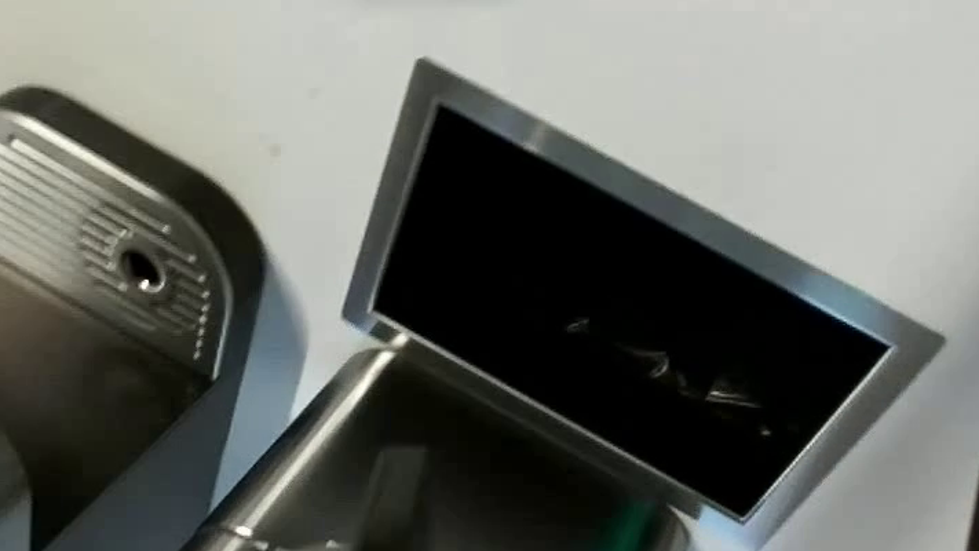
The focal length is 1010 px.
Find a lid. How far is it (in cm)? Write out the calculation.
Position in the image: (657, 338)
Edge pixels: (379, 191), (853, 444)
Apparent size = √((853 - 379)² + (444 - 191)²) = 537 px
Physical size ≈ 28.8 cm
Distance = focal length · physical size / apparent size = 1010 · 28.8 / 537 = 54.2 cm
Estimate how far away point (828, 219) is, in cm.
46.5
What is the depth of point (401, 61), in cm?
50.1
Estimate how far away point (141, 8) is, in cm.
54.2
